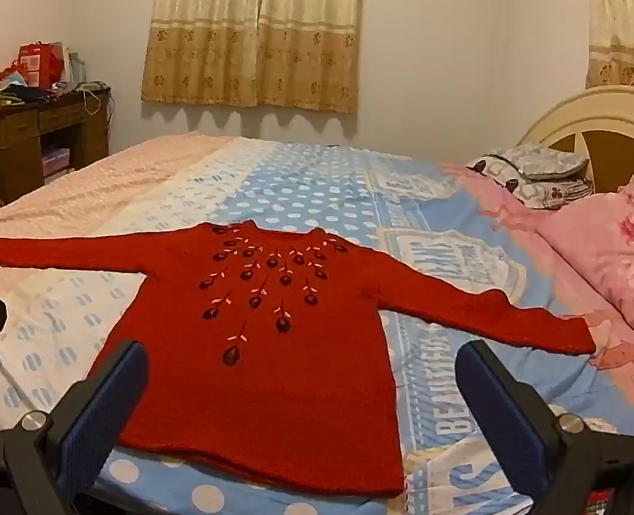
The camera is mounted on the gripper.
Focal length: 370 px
Find the depth of the spot at pixel column 497, row 165. No need to be exact. approximately 1.5 m
Find the depth of the spot at pixel column 601, row 255. No need to be exact. approximately 0.7 m
Find the depth of the spot at pixel column 562, row 104. No need to be exact. approximately 1.3 m
Find the depth of the spot at pixel column 203, row 132. No need to be exact. approximately 2.4 m
Find the depth of the spot at pixel column 435, row 80. No need to be exact. approximately 2.2 m
Find the depth of the spot at pixel column 434, row 121. No need to be exact. approximately 2.3 m
How far does the camera sit from the spot at pixel column 550, row 163? No need to be exact. approximately 1.2 m
Now find how far the spot at pixel column 435, row 80 is from the spot at pixel column 601, row 255. No need to be exact. approximately 1.9 m
